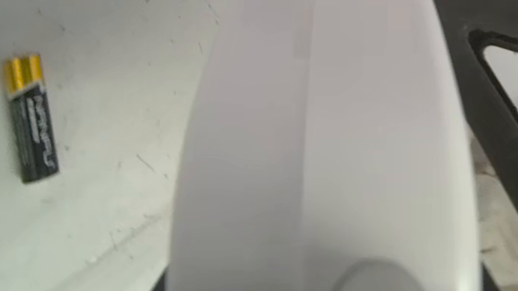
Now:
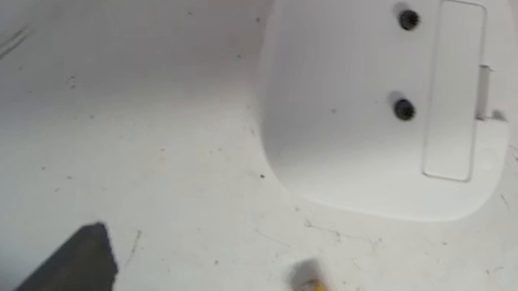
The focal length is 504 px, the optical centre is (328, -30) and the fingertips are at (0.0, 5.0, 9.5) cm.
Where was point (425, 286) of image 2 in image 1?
[124, 90]
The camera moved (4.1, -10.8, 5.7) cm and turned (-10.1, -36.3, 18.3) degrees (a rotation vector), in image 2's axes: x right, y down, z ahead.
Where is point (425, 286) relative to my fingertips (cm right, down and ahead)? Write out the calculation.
Same point in image 1: (124, 90)
Lens distortion: small
Without the rotation = (124, 90) rotated by (10.1, 36.3, -18.3) degrees = (484, -1)
Shift in y = -1 - 286 = -287 px
Pixels from centre = -1 - (-30) = 29 px
Depth = (focal length · move down - pixels from centre · move ahead) / shift = (504 · (-10.8) - 29 · 5.7) / (-287) = (-5443.2 - 165.3) / (-287) = -5608.5 / (-287) = 19.5 cm
Right of the camera ≈ 3.8 cm
Down from the camera ≈ 11.5 cm
Offset = (right, down, depth) - fingertips = (3.8, 11.5, 19.5) - (0.0, 5.0, 9.5) = (3.8, 6.5, 10.0) cm
Would closing now pinch that exact spot? no
